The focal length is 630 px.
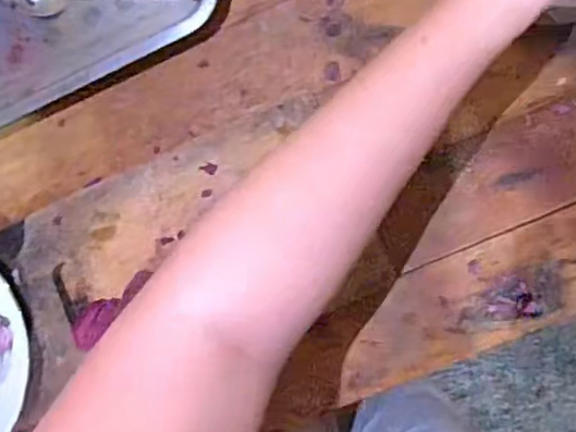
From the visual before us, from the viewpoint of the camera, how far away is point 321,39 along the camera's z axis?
0.532 metres

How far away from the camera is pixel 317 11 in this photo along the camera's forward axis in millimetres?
529

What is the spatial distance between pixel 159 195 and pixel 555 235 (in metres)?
0.331

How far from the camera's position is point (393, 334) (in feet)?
1.731

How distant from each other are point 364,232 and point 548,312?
0.292 metres

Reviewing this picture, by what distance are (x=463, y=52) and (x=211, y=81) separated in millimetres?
299

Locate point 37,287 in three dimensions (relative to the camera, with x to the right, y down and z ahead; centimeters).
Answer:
(-21.1, 6.0, 54.6)

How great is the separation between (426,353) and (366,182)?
280 mm

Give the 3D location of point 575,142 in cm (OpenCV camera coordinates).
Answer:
(24.0, -6.2, 51.0)

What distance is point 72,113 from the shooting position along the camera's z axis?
556 mm

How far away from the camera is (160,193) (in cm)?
53.2

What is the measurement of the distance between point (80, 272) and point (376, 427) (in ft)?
1.190

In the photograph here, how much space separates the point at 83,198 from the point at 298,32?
23.1cm

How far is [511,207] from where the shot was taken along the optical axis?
0.520 meters

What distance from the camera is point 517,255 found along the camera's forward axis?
51.8 cm

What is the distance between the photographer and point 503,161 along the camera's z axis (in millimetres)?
525

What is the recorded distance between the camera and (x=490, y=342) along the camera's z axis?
1.714 ft

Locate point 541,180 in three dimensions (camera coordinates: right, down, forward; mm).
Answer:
(213, -30, 516)
